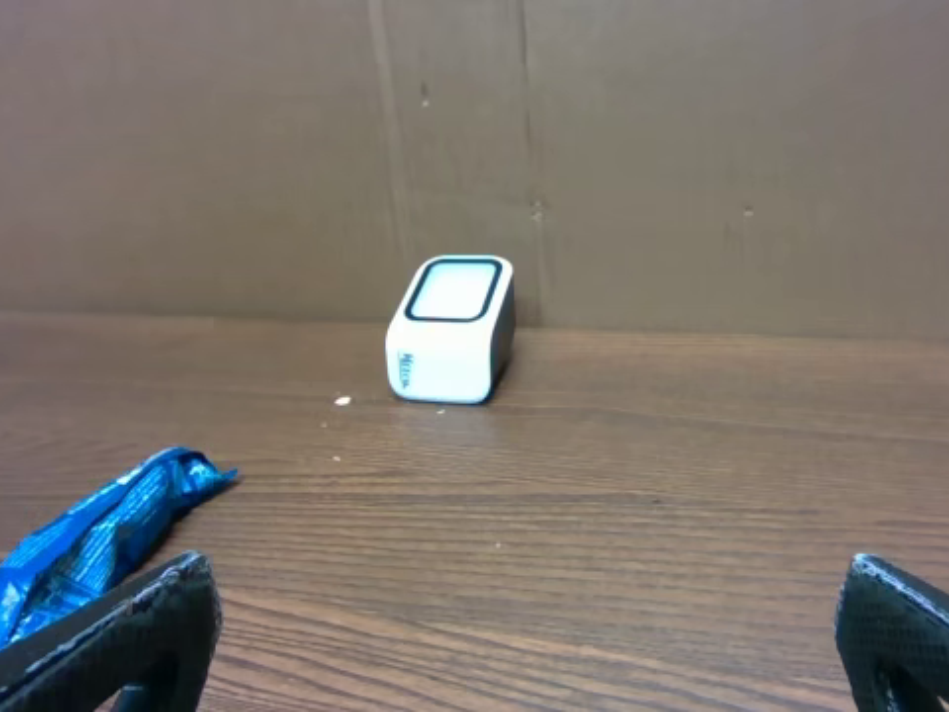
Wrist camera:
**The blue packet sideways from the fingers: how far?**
Just about 238 millimetres left.

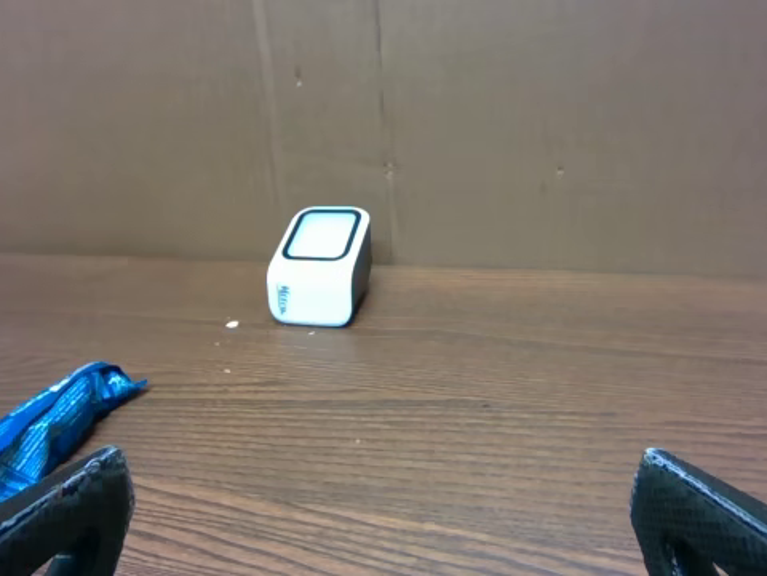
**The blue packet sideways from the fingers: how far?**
Just about 239 millimetres left.

